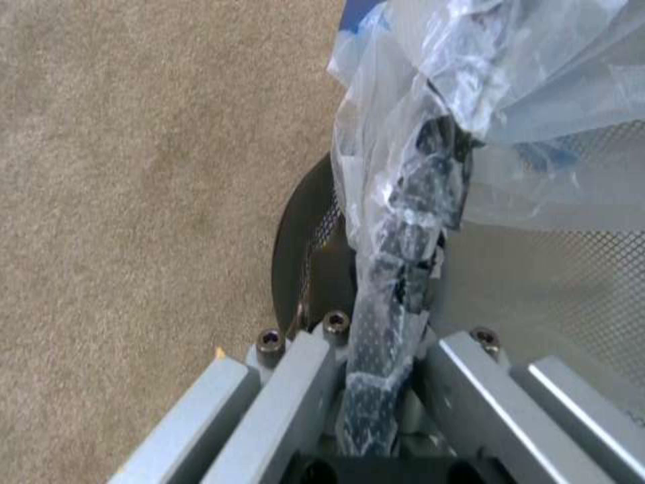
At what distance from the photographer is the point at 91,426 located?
32.6cm

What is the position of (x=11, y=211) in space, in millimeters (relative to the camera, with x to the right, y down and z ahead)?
(-330, -26, 339)

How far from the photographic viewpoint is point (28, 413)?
1.049ft

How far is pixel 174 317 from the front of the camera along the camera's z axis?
348 millimetres

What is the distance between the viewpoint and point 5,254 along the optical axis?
33.6 centimetres

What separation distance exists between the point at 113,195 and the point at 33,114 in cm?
11.0

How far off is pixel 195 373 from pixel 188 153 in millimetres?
182

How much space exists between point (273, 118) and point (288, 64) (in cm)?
5.4

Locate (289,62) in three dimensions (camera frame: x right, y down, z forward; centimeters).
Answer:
(-4.0, -16.3, 38.9)

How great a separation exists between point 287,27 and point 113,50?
7.82 inches

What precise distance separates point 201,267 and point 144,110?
0.148 meters

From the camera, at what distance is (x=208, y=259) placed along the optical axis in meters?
0.359

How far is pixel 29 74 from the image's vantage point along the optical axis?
13.87 inches

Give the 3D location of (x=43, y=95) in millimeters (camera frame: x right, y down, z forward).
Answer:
(-307, -122, 352)

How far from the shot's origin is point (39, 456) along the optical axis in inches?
12.51

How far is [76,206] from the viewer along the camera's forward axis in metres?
0.344

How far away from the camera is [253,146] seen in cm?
37.6

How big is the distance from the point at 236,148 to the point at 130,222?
5.12 inches
